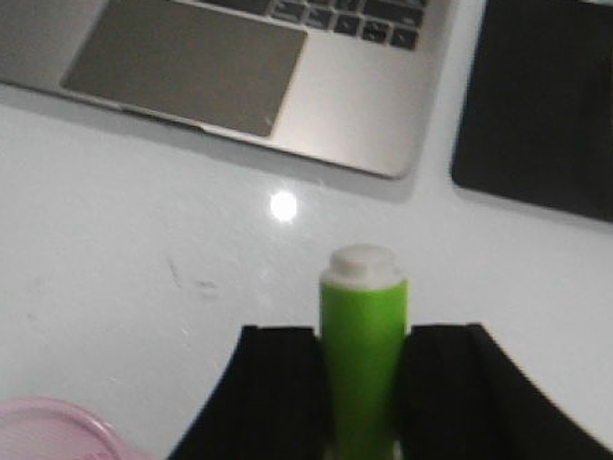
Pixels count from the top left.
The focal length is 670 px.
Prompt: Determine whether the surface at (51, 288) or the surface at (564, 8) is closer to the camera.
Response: surface at (51, 288)

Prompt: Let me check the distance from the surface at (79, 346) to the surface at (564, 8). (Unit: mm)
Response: 371

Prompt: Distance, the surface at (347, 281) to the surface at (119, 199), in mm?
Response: 317

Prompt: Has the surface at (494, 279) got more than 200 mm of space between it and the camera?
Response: yes

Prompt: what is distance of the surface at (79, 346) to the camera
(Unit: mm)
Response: 363

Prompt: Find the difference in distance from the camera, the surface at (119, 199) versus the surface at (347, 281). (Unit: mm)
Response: 295

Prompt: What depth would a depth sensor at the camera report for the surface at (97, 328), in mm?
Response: 366

